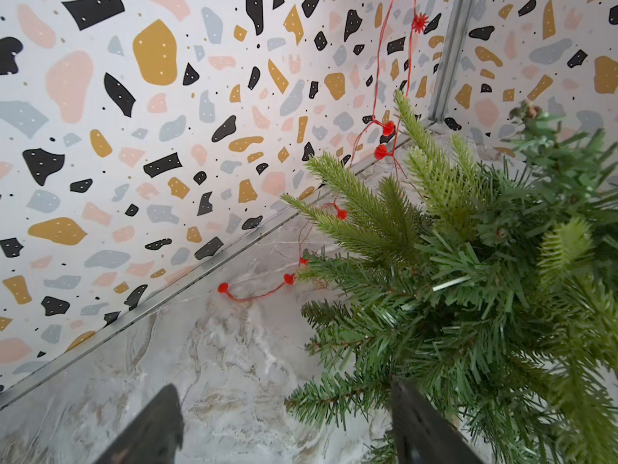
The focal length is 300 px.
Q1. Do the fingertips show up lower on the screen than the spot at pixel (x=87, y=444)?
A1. no

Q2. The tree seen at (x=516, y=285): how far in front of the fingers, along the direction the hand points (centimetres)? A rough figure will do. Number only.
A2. 5

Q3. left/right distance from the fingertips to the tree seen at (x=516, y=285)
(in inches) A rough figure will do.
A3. right 4

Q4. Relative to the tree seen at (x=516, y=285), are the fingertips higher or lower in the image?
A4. lower

